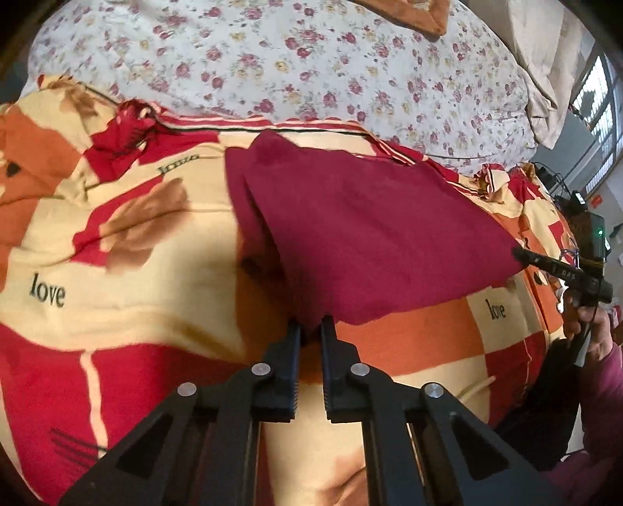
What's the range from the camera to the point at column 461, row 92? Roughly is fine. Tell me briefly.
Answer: 41 cm or so.
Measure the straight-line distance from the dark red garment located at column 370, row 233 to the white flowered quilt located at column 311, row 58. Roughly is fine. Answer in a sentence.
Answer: The distance is about 34 cm.
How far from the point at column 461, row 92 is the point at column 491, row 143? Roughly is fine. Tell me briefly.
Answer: roughly 19 cm
